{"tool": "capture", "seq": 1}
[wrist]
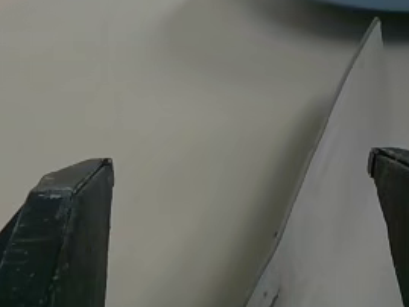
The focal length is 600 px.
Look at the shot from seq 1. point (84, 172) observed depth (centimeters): 8.8
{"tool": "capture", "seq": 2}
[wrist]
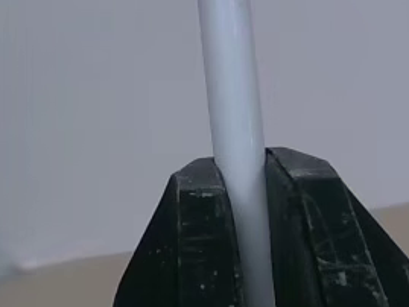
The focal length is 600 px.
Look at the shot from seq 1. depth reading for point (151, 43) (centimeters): 35.9
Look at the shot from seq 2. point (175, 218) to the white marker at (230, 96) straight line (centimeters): 2.4
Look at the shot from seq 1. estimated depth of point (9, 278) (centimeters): 6.7
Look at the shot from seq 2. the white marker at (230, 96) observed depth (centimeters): 9.1
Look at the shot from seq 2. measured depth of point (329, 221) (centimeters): 7.2
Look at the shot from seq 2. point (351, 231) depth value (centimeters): 7.1
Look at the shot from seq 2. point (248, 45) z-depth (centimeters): 9.3
